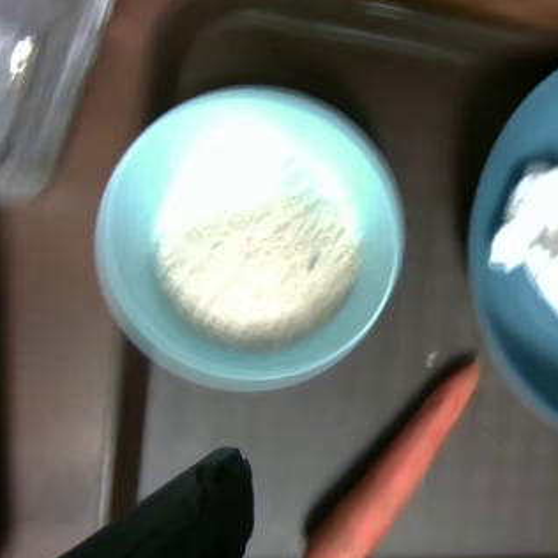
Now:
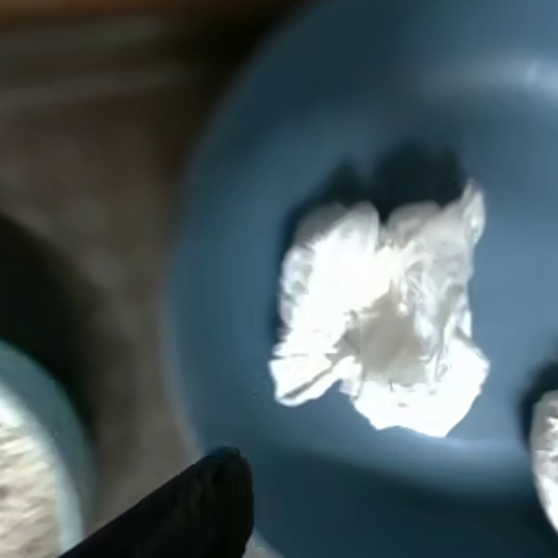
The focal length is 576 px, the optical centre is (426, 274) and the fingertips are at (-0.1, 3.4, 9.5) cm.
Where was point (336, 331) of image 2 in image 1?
[534, 233]
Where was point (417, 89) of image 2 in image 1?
out of view
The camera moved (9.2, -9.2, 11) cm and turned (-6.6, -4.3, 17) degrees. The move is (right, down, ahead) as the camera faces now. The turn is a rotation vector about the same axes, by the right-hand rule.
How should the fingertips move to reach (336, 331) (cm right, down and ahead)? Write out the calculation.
Same point in image 1: (534, 233)
Lens distortion: small
Without the rotation = (534, 233) rotated by (6.6, 4.3, -17) degrees = (554, 128)
Disparity in x = 554 - 336 = 218 px
Pixels from centre = 554 - 426 = 128 px
Depth = (focal length * move right - pixels from centre * move ahead) / disparity = (576 * 9.2 - 128 * 11) / 218 = (5299.2 - 1408) / 218 = 3891.2 / 218 = 17.8 cm
Right of the camera = (x - centre x) * depth / focal length = (336 - 426) * 17.8 / 576 = -2.8 cm
Down from the camera = (y - centre y) * depth / focal length = (331 - 274) * 17.8 / 576 = 1.8 cm
From the fingertips = (right, down, depth) - fingertips = (-2.8, 1.8, 17.8) - (-0.1, 3.4, 9.5) = (-2.7, -1.6, 8.3) cm
Between the fingers? no
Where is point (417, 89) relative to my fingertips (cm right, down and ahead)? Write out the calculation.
Same point in image 1: out of view, so can't triangulate
Depth by eye: about 19.1 cm
Right of the camera = (x - centre x) * depth / focal length = (417 - 426) * 19.1 / 576 = -0.3 cm
Down from the camera = (y - centre y) * depth / focal length = (89 - 274) * 19.1 / 576 = -6.1 cm
From the fingertips = (right, down, depth) - fingertips = (-0.3, -6.1, 19.1) - (-0.1, 3.4, 9.5) = (-0.2, -9.5, 9.6) cm
Between the fingers? no
